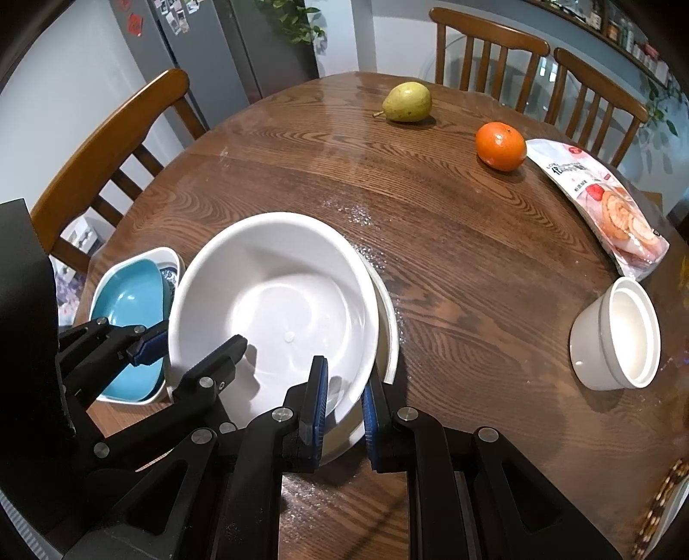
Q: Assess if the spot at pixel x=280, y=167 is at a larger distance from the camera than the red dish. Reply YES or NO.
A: The camera can't see the red dish from here.
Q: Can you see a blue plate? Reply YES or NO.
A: YES
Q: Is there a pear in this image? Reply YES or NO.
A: YES
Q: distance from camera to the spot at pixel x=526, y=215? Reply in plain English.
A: 8.4 in from the camera.
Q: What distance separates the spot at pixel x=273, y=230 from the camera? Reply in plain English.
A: Roughly 5.3 in from the viewpoint.
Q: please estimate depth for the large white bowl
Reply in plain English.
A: 6.5 in from the camera.
